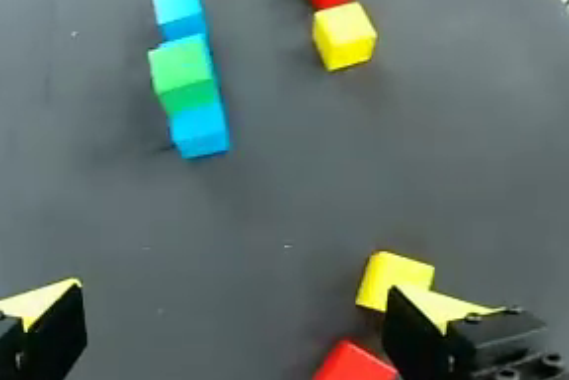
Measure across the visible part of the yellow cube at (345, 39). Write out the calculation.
Actual size ≈ 4.0 cm
Endpoints: (335, 8), (354, 64)
Apparent size = √((354 − 335)² + (64 − 8)²) = 59 px
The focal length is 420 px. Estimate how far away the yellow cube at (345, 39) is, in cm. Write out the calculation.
Depth = focal length × actual size / apparent size = 420 × 4.0 / 59 = 28.5 cm
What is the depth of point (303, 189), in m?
0.25
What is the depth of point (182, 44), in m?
0.24
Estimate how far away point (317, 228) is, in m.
0.24
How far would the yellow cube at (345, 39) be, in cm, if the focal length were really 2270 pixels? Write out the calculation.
Depth = focal length × actual size / apparent size = 2270 × 4.0 / 59 = 153.9 cm
